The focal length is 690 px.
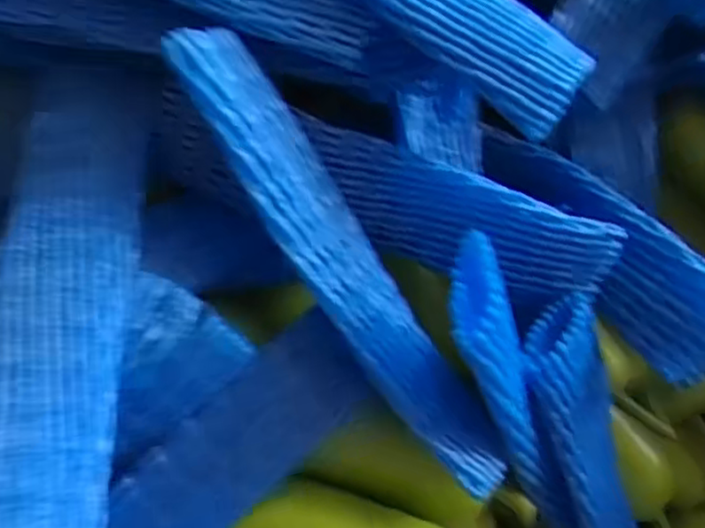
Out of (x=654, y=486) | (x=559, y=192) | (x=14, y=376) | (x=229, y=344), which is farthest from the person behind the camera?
(x=654, y=486)

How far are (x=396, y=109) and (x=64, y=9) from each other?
0.559 ft

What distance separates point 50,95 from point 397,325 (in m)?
0.195

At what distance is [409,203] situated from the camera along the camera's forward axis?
0.348 meters

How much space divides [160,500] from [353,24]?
228 millimetres

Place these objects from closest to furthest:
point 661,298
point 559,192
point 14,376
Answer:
1. point 14,376
2. point 661,298
3. point 559,192

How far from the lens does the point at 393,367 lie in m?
0.313

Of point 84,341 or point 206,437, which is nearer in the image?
point 84,341

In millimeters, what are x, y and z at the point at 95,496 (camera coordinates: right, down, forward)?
(-90, 82, 244)

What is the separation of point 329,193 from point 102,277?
0.357 ft

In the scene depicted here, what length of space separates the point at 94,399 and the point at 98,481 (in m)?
0.031

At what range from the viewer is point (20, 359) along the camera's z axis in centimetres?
26.6

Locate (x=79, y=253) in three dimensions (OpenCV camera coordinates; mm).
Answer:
(-115, -4, 292)

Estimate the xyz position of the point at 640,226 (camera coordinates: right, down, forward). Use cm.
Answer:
(14.7, -1.9, 35.3)

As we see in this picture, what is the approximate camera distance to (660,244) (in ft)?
1.137

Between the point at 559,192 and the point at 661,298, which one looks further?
the point at 559,192

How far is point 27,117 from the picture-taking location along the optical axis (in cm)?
32.3

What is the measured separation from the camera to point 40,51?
1.078 ft

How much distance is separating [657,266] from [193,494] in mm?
247

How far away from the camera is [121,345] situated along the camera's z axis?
278 mm

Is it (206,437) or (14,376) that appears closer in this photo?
(14,376)

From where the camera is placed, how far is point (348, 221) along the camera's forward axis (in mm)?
333

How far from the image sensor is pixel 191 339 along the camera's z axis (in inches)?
11.40
